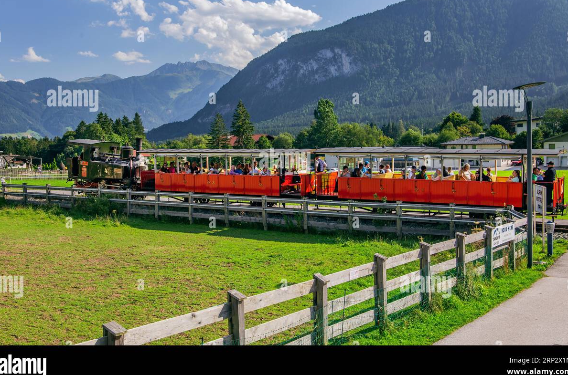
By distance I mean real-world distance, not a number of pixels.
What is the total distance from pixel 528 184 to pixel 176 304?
8987mm

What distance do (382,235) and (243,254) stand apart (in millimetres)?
5540

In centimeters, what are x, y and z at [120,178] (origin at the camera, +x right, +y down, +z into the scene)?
(-1055, -60, 3110)

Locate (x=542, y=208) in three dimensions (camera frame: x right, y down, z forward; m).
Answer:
(7.74, 0.62, 14.43)

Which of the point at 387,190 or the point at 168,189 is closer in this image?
the point at 387,190

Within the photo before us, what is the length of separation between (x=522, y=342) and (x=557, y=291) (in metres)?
3.67

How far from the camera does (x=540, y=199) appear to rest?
14743 mm

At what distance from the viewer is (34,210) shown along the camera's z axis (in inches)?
1098

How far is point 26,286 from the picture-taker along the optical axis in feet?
41.2

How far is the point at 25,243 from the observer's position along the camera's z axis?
1850cm

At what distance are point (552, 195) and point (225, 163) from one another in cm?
1605

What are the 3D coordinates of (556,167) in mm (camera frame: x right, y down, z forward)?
(39249, -2854, 69232)

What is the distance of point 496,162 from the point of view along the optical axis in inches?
819

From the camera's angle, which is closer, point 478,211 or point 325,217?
point 478,211

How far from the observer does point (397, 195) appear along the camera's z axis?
21278mm

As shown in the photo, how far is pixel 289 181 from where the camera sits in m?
24.7

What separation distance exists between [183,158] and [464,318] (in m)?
22.8

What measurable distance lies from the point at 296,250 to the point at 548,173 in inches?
412

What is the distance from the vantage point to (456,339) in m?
7.55

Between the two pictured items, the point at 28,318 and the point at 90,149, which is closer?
the point at 28,318

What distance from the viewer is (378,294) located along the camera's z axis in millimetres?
8038

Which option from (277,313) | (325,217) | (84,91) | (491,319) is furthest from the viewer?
(84,91)

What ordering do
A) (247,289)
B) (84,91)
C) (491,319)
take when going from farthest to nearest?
(84,91), (247,289), (491,319)
